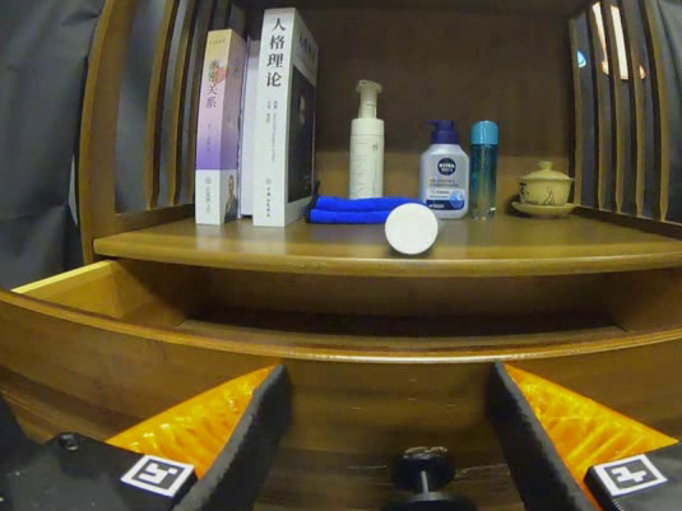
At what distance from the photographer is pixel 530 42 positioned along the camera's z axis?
0.534 meters

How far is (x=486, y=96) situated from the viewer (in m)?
0.566

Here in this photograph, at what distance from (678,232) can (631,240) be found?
0.182ft

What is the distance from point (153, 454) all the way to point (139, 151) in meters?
0.856

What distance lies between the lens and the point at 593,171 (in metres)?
0.515

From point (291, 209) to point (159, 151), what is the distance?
16.0 cm

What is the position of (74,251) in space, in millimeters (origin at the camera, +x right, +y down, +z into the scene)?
(-569, 10, 757)

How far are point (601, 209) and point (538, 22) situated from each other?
37.4cm

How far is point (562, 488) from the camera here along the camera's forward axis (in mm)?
69

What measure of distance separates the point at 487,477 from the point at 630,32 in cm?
52.3

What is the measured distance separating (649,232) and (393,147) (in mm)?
385

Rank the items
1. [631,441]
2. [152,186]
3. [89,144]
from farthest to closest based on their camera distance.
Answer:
1. [152,186]
2. [89,144]
3. [631,441]

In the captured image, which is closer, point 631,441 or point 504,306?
point 631,441

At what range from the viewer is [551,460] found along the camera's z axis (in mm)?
81

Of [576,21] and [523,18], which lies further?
[523,18]

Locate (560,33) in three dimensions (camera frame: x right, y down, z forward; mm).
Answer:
(353, -413, 521)

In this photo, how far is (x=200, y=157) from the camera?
0.410 m

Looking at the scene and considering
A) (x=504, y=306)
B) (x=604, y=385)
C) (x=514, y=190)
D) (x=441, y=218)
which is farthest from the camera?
(x=514, y=190)

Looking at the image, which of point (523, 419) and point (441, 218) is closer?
point (523, 419)

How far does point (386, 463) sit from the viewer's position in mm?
157

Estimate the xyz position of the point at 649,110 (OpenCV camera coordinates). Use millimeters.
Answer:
(350, -183, 353)

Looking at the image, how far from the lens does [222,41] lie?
15.05 inches

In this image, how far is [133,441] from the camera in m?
0.094
